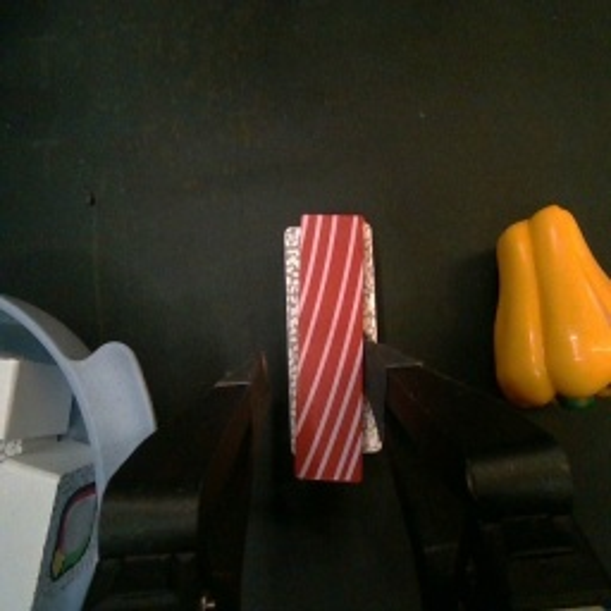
Would you say pixel [249, 132] sits under 3 in away from the camera?
Answer: no
Let me know how far beyond pixel [22, 502] pixel [194, 168] sits along the viewing direction. [inches] Reply in plain English.
Answer: The extra depth of pixel [194, 168] over pixel [22, 502] is 2.2 in.
What is the depth value of pixel [184, 170], in inches? Reply in plain English.
Answer: Pixel [184, 170] sits 6.5 in from the camera.
Tell me if pixel [426, 342] is beyond 10 in from the camera.
Answer: no
Distance of pixel [142, 297] from the lens, in inches? Reply in plain English.
Answer: Measured from the camera, pixel [142, 297] is 6.4 in away.
What distance separates pixel [268, 227] from the camera, in inches? Reply in plain English.
Answer: The camera's distance to pixel [268, 227] comes out to 6.4 in.
If you measured straight from pixel [184, 170] to pixel [22, 502] with a ruler, what would you get, in inches? Reply in plain English.
Answer: The real-world distance between pixel [184, 170] and pixel [22, 502] is approximately 4.3 in.
